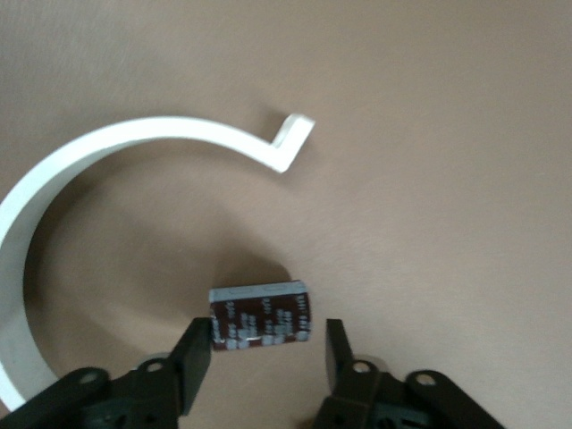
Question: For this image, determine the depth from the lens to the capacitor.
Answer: about 5.8 in

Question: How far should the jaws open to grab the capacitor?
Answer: about 1.1 in

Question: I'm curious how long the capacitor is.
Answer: about 1.6 in

